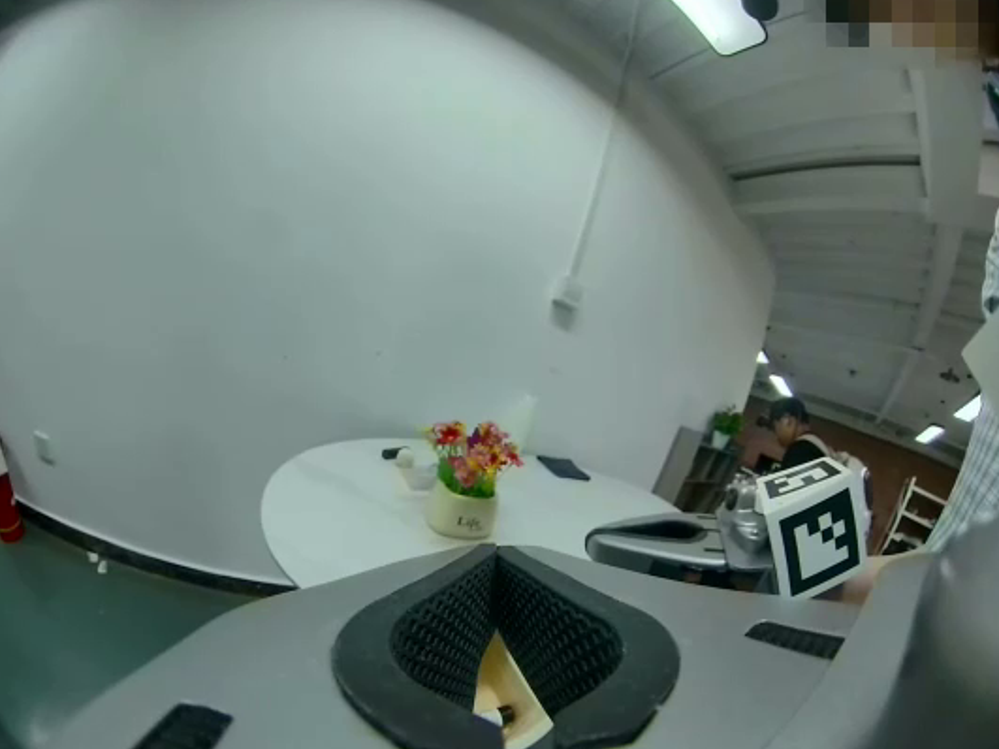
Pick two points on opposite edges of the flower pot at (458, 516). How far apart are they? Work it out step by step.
Real span ≈ 11.6 cm
Edges: (428, 503), (493, 523)
Span in pixels = sqrt((493 - 428)^2 + (523 - 503)^2) = 68 px
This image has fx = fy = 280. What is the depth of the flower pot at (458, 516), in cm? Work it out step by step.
Depth = focal length * real span / span in pixels = 280 * 11.6 / 68 = 47.8 cm
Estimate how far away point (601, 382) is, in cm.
108.3
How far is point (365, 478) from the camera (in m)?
0.542
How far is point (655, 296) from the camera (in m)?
1.088
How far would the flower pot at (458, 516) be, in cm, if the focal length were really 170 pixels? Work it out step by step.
Depth = focal length * real span / span in pixels = 170 * 11.6 / 68 = 29.0 cm
